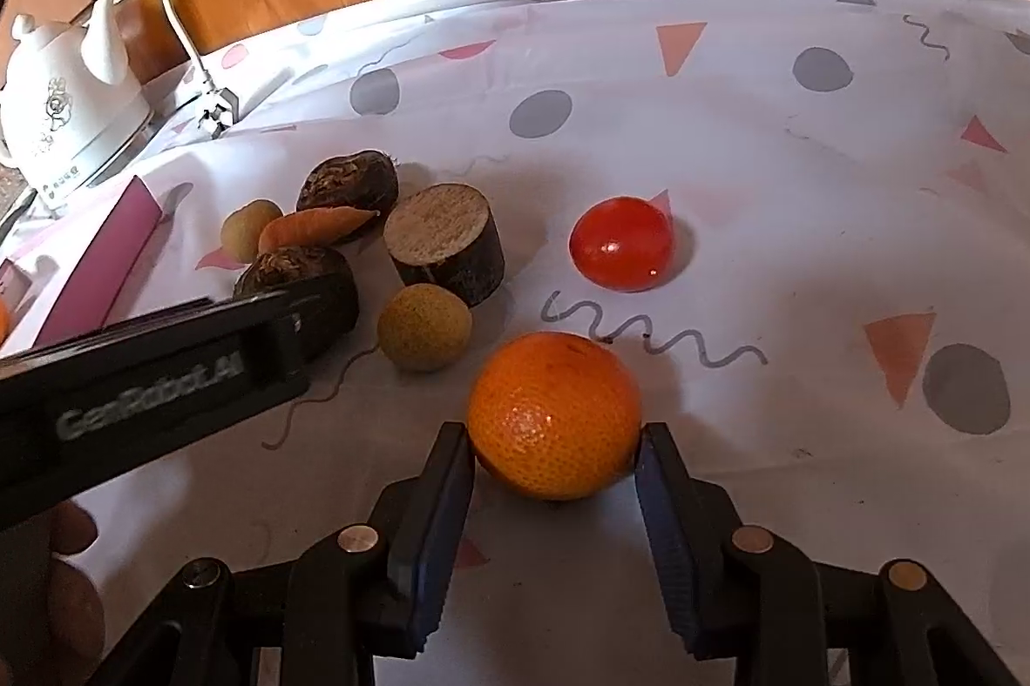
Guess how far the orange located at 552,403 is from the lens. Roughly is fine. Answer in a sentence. I'd say 0.10 m.
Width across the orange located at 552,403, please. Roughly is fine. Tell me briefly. Roughly 0.04 m.
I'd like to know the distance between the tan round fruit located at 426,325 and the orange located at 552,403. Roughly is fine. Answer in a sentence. It comes to 0.06 m.
